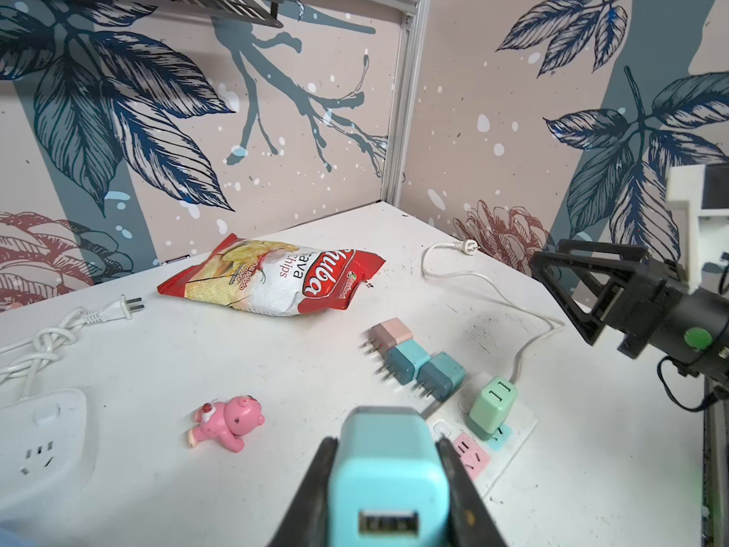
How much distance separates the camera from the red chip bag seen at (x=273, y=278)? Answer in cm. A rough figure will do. About 45 cm.
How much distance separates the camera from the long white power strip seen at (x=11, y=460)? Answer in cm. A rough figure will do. About 25 cm.
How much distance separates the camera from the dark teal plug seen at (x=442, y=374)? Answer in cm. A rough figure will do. About 39 cm.
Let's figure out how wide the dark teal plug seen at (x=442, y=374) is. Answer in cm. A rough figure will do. About 5 cm.
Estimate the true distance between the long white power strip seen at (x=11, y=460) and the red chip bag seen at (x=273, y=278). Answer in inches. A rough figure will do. About 11 in.
